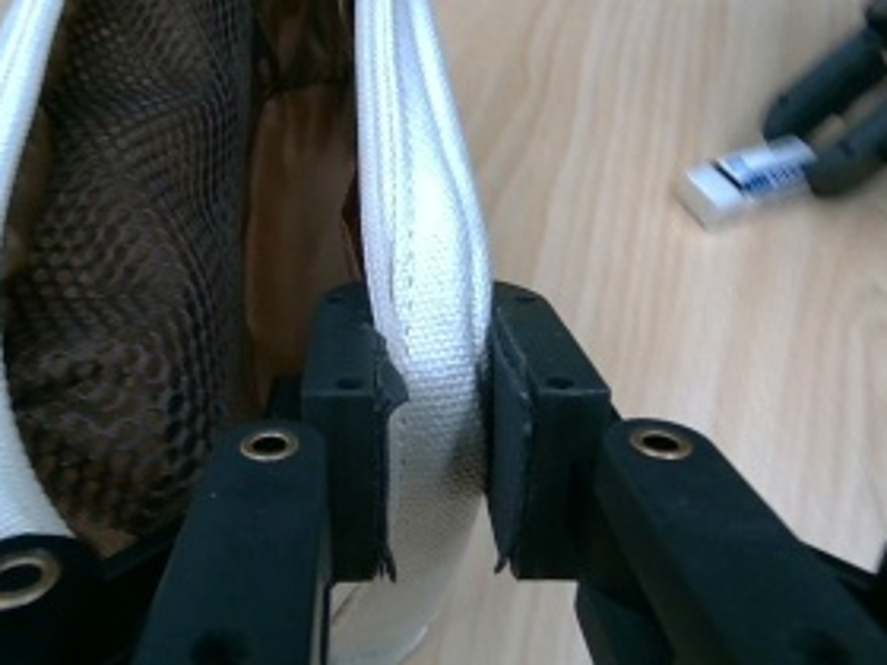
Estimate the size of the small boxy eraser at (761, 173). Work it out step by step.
True size: about 4.1 cm
Edges: (684, 203), (811, 155)
Size in pixels = sqrt((811 - 684)^2 + (203 - 155)^2) = 136 px
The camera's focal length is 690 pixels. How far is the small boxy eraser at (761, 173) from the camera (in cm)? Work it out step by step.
Distance from the camera = focal length * true size / size in pixels = 690 * 4.1 / 136 = 20.8 cm
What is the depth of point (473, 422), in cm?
9.9
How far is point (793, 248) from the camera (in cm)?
21.4
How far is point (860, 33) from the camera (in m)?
0.22
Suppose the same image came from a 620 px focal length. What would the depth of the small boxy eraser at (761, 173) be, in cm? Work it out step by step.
Distance from the camera = focal length * true size / size in pixels = 620 * 4.1 / 136 = 18.7 cm
